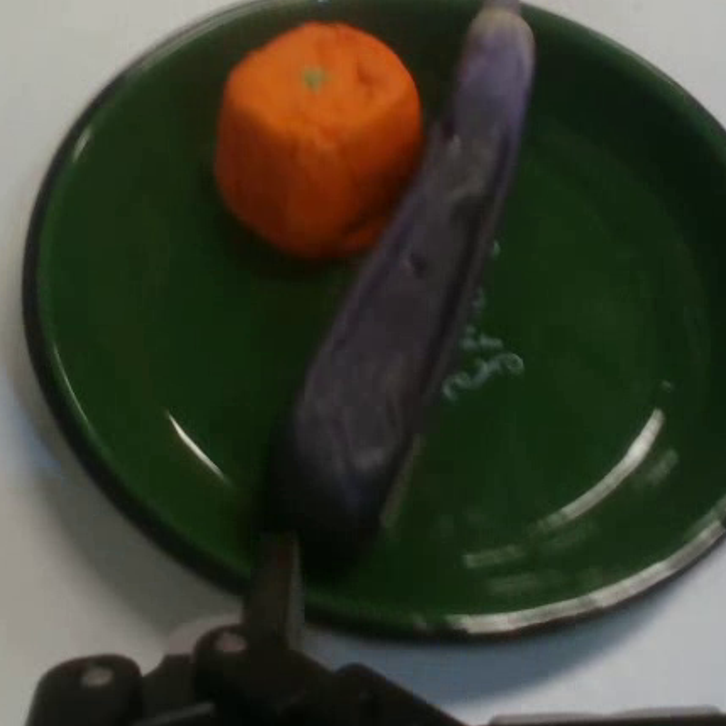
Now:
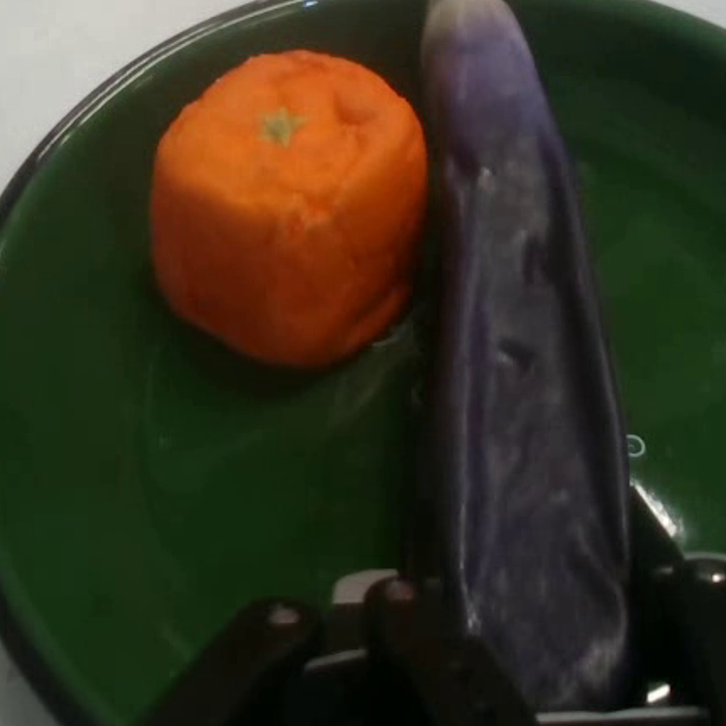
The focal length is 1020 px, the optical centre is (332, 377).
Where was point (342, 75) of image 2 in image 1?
[368, 44]
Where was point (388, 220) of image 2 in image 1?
[383, 160]
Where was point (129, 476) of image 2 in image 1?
[157, 320]
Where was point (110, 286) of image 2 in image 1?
[168, 180]
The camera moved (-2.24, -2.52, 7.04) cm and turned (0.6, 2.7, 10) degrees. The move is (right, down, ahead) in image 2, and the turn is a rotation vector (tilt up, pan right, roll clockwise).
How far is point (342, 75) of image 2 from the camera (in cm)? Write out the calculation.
Match in image 1: (368, 44)
Lens distortion: small
With the camera's turn undone = (368, 44) rotated by (-0.6, -2.7, -10) degrees = (263, 58)
Parallax in x = 263 - 342 = -79 px
Pixels from centre = 263 - 332 = -69 px
Depth = (focal length * move right - pixels from centre * move ahead) / parallax = (1020 * (-2.24) - (-69) * 7.04) / (-79) = (-2284.8 - (-485.76)) / (-79) = -1799.04 / (-79) = 22.8 cm
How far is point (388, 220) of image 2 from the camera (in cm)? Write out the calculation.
Match in image 1: (383, 160)
Lens distortion: small
With the camera's turn undone = (383, 160) rotated by (-0.6, -2.7, -10) degrees = (298, 170)
Parallax in x = 298 - 388 = -90 px
Pixels from centre = 298 - 332 = -34 px
Depth = (focal length * move right - pixels from centre * move ahead) / parallax = (1020 * (-2.24) - (-34) * 7.04) / (-90) = (-2284.8 - (-239.36)) / (-90) = -2045.44 / (-90) = 22.7 cm
